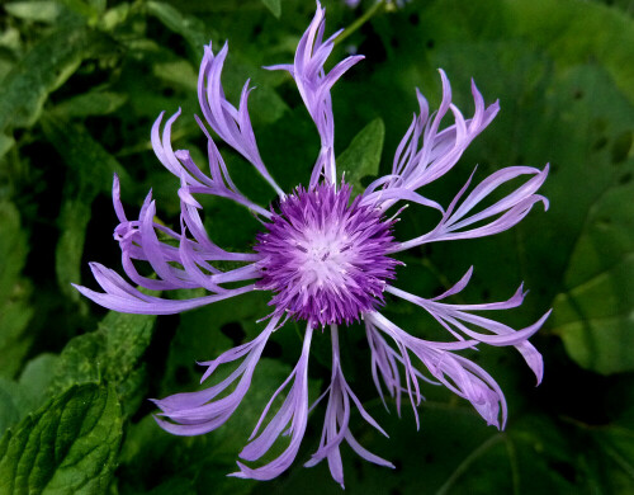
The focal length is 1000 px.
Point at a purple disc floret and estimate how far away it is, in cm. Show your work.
Position in the image: (325, 257)
Edges: (321, 325), (330, 184)
Span in pixels = √((330 − 321)² + (325 − 184)²) = 141 px
Actual span ≈ 1.7 cm
Distance from the camera = focal length × actual span / span in pixels = 1000 × 1.7 / 141 = 12.1 cm
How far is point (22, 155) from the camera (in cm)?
15.4
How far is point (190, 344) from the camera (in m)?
0.141
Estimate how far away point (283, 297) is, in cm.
12.0
